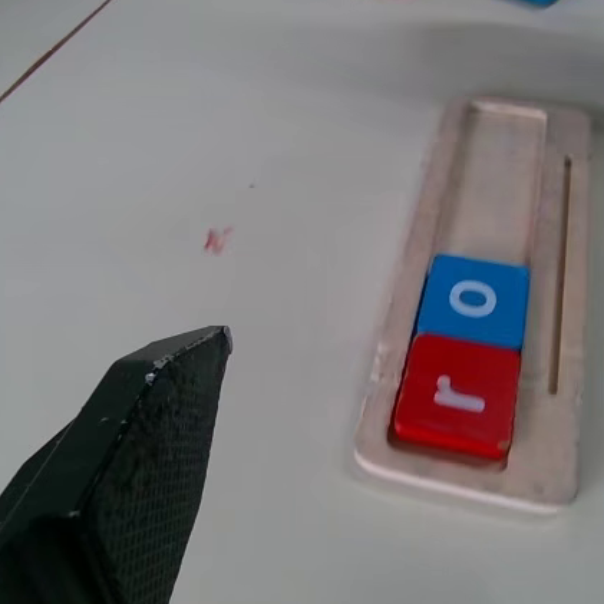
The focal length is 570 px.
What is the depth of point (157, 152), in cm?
23.4
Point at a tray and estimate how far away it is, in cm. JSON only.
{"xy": [564, 432], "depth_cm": 15.5}
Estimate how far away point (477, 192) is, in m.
0.21
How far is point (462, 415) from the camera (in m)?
0.15
